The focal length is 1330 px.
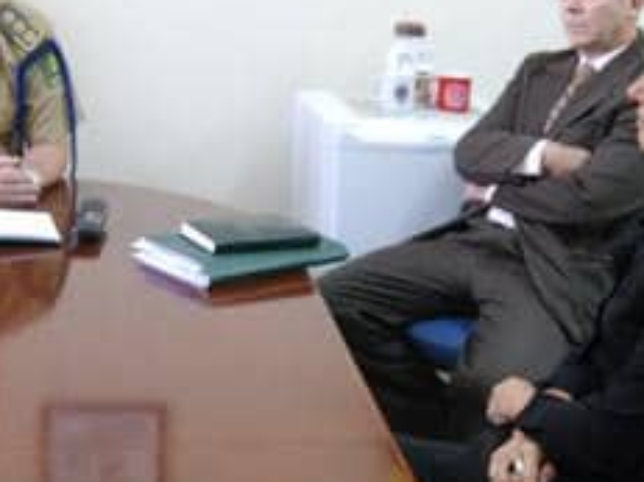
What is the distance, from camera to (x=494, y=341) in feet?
8.47

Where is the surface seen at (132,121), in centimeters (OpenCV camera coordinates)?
(-49, -31, 349)

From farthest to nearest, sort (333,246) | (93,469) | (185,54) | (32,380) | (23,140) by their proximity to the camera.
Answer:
(185,54)
(23,140)
(333,246)
(32,380)
(93,469)

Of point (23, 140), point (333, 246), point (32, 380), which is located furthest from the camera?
point (23, 140)

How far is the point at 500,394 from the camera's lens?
210 cm

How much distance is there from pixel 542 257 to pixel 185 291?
0.93m

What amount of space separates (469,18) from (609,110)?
790mm

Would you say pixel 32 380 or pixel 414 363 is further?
pixel 414 363

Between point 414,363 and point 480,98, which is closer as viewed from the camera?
point 414,363

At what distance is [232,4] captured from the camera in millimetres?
3433

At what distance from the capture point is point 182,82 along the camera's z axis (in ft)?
11.4

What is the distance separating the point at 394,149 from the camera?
3093 mm

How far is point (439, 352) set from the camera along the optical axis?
2.68 meters

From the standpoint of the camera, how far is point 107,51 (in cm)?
342

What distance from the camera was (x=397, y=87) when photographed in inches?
131

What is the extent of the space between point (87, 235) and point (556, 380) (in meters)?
0.87

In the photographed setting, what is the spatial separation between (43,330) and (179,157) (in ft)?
5.55

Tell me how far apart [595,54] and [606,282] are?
1.99 ft

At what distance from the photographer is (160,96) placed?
348 cm

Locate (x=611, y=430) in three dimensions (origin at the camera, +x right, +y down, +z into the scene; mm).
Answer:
(368, 241, 1670)

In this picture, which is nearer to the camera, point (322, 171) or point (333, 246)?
point (333, 246)

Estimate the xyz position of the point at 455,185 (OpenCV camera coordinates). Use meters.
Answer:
(0.32, -0.13, 3.16)

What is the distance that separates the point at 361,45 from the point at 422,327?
1.01m
